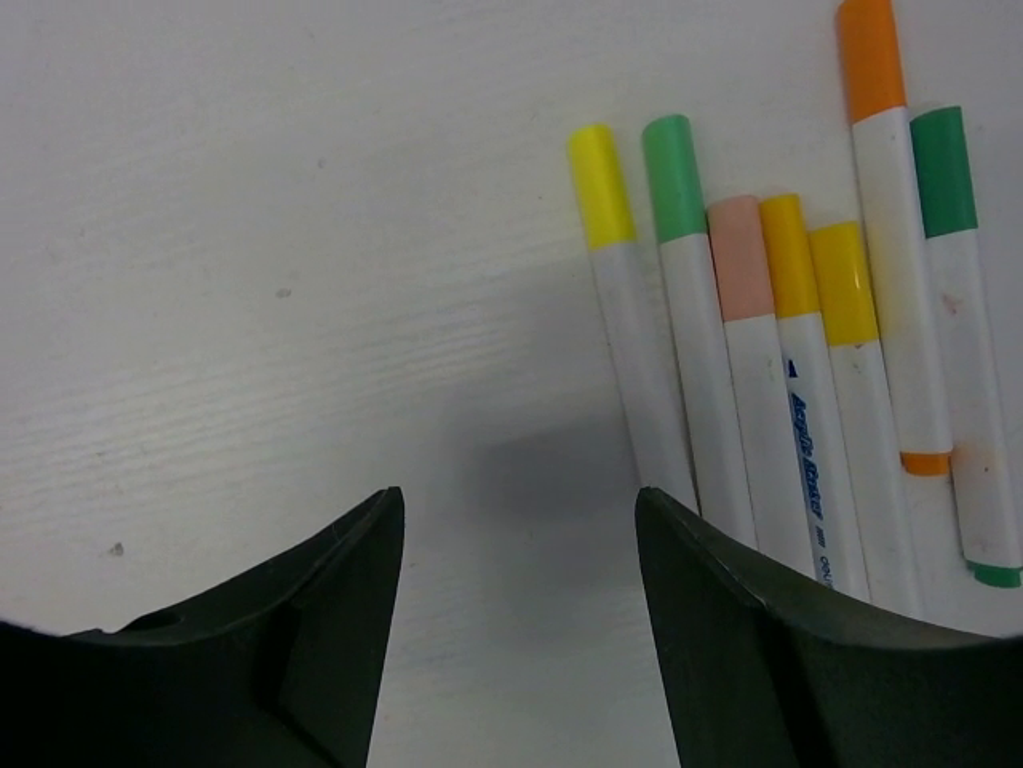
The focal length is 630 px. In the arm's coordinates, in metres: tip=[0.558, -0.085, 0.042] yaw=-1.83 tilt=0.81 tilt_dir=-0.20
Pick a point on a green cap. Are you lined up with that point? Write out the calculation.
Green cap: at (680, 215)
Spot straight below the gripper: (525, 450)
Error right in the picture ≈ 0.040 m
Error up in the picture ≈ 0.063 m
Picture right, in the arm's axes = (cos(yaw), sin(yaw)) = (cos(-1.83), sin(-1.83)) = (-0.256, -0.967)
Picture up, in the arm's axes = (-sin(yaw), cos(yaw)) = (0.967, -0.256)
Move = error right × picture right + error up × picture up = 0.040 × (-0.256, -0.967) + 0.063 × (0.967, -0.256) = (0.051, -0.055) m
Goal = tip + move = (0.558, -0.085) + (0.051, -0.055) = (0.609, -0.140) m
Length of the move = √(0.051² + (-0.055)²) = 0.075 m
Lined up (within 0.02 m)? 0.075 ≥ 0.02, so no
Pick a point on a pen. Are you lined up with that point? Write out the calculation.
Pen: at (651, 407)
Spot straight below the gripper: (525, 450)
Error right in the picture ≈ 0.035 m
Error up in the picture ≈ 0.013 m
Picture right, in the arm's axes = (cos(yaw), sin(yaw)) = (cos(-1.83), sin(-1.83)) = (-0.256, -0.967)
Picture up, in the arm's axes = (-sin(yaw), cos(yaw)) = (0.967, -0.256)
Move = error right × picture right + error up × picture up = 0.035 × (-0.256, -0.967) + 0.013 × (0.967, -0.256) = (0.004, -0.037) m
Goal = tip + move = (0.558, -0.085) + (0.004, -0.037) = (0.562, -0.122) m
Length of the move = √(0.004² + (-0.037)²) = 0.037 m
Lined up (within 0.02 m)? 0.037 ≥ 0.02, so no
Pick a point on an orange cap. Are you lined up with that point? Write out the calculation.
Orange cap: at (868, 36)
Spot straight below the gripper: (525, 450)
Error right in the picture ≈ 0.086 m
Error up in the picture ≈ 0.106 m
Picture right, in the arm's axes = (cos(yaw), sin(yaw)) = (cos(-1.83), sin(-1.83)) = (-0.256, -0.967)
Picture up, in the arm's axes = (-sin(yaw), cos(yaw)) = (0.967, -0.256)
Move = error right × picture right + error up × picture up = 0.086 × (-0.256, -0.967) + 0.106 × (0.967, -0.256) = (0.080, -0.110) m
Goal = tip + move = (0.558, -0.085) + (0.080, -0.110) = (0.638, -0.195) m
Length of the move = √(0.080² + (-0.110)²) = 0.136 m
Lined up (within 0.02 m)? 0.136 ≥ 0.02, so no
